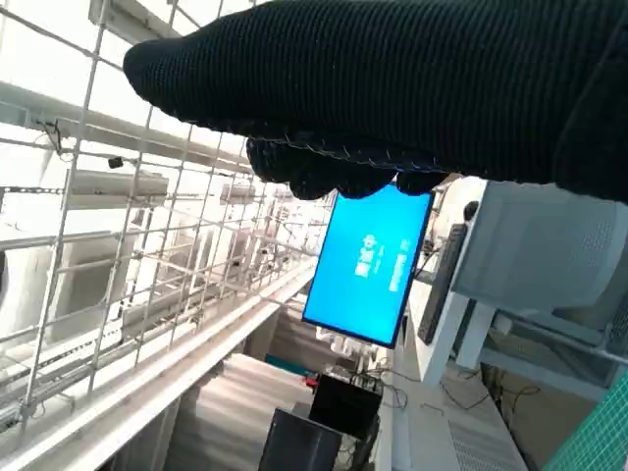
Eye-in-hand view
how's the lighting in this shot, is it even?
no, it's very bright and washed out on the left while the dark shape at the top has little detail.
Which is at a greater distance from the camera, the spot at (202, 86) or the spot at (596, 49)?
the spot at (202, 86)
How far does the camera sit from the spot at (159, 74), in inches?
3.0 inches
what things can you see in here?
there's a black ribbed glove-like shape, a wire mesh, a lit screen, a keyboard, some cables, dark boxy objects and pale desk-like surfaces.
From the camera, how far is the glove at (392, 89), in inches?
2.4 inches
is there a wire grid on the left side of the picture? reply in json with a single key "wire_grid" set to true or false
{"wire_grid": true}
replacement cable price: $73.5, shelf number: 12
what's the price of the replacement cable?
the replacement cable costs $73.5.
